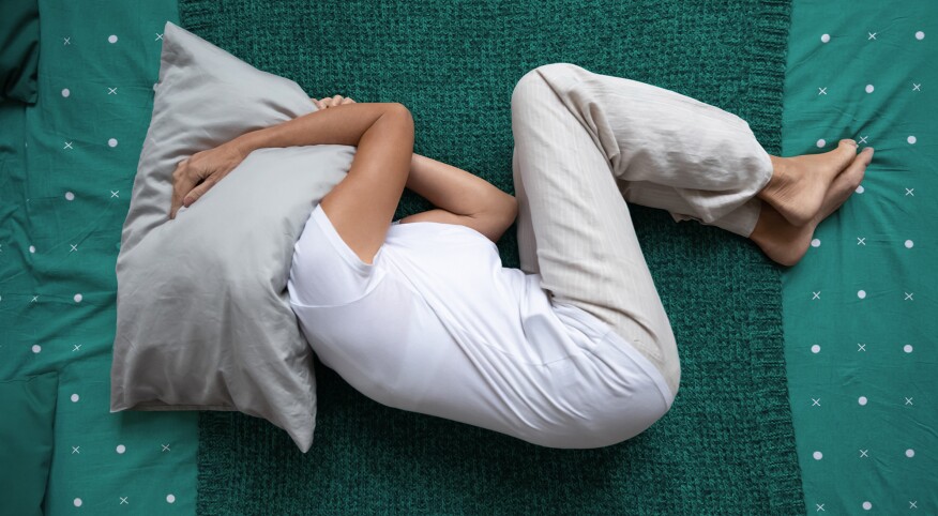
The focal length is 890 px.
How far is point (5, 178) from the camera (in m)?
1.698
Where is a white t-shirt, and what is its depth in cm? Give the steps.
Location: (467, 337)
Opposite edges: (293, 267), (660, 414)
Size in pixels = √((660 - 293)² + (414 - 267)²) = 395 px
True size ≈ 62.3 cm
Depth = focal length × true size / size in pixels = 890 × 62.3 / 395 = 140.4 cm
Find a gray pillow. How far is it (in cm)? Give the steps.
Location: (220, 251)
Opposite edges: (213, 408), (223, 51)
Size in pixels = √((223 - 213)² + (408 - 51)²) = 357 px
True size ≈ 58.7 cm
Depth = focal length × true size / size in pixels = 890 × 58.7 / 357 = 146.3 cm
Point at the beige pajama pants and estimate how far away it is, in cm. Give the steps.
Location: (611, 170)
Opposite edges: (608, 77), (676, 392)
Size in pixels = √((676 - 608)² + (392 - 77)²) = 322 px
True size ≈ 54.4 cm
Depth = focal length × true size / size in pixels = 890 × 54.4 / 322 = 150.4 cm
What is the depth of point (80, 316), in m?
1.663
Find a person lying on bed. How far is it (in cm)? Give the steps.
Location: (572, 252)
Opposite edges: (170, 214), (856, 187)
Size in pixels = √((856 - 170)² + (214 - 187)²) = 687 px
True size ≈ 111.8 cm
Depth = focal length × true size / size in pixels = 890 × 111.8 / 687 = 144.8 cm
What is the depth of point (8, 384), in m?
1.613
